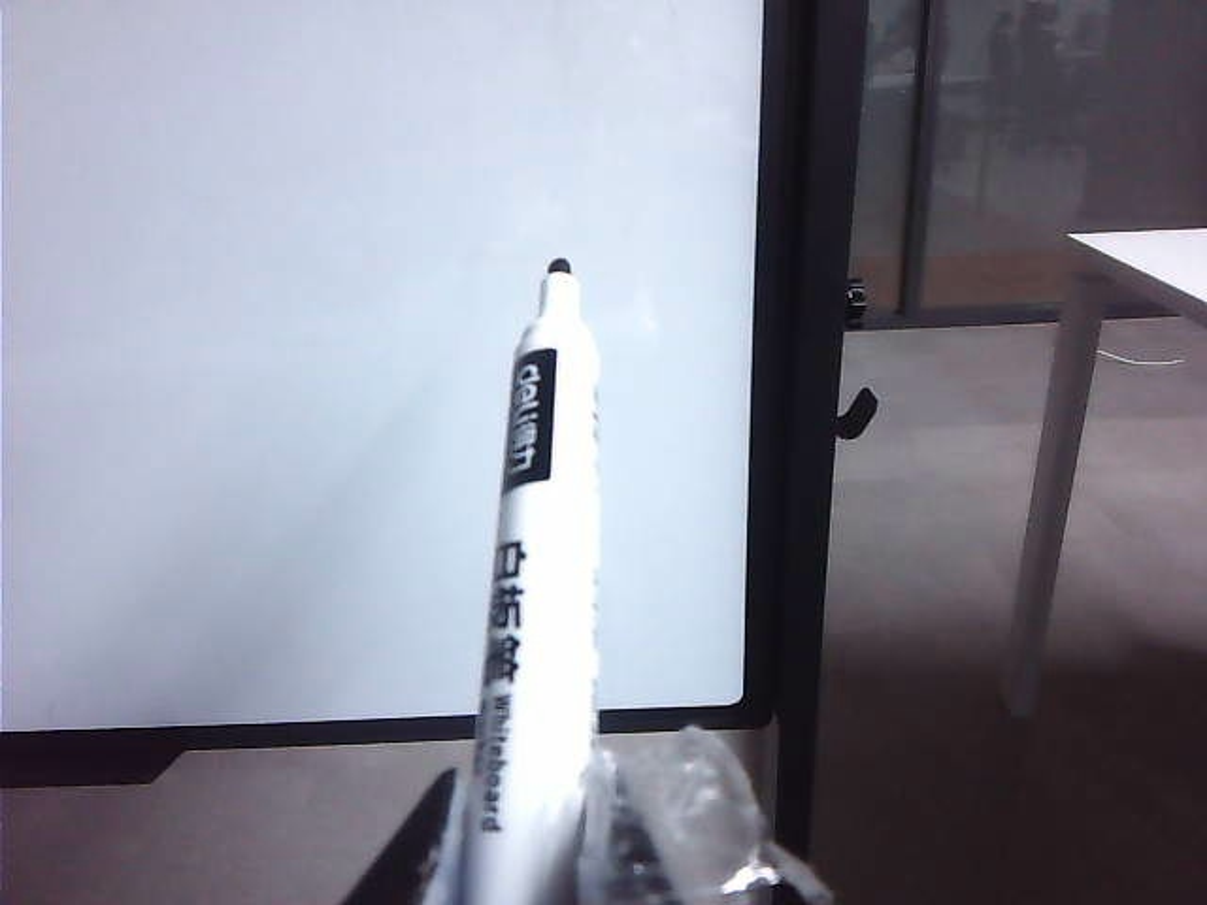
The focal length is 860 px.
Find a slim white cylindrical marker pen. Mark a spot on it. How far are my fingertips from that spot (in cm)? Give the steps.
Where the fingertips would meet: pixel (534, 783), depth: about 9.6 cm
Slim white cylindrical marker pen: pixel (538, 674), depth: about 10.4 cm
Forward = object depth - fingertip depth = 10.4 - 9.6 = 0.8 cm
Right of the fingertips: about 0.0 cm
Down from the fingertips: about -1.0 cm
Total distance = sqrt(forward^2 + right^2 + down^2) = sqrt(0.8^2 + 0.0^2 + (-1.0)^2) = 1.3 cm
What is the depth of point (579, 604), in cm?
11.3
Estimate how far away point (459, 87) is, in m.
0.343
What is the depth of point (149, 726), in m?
0.474
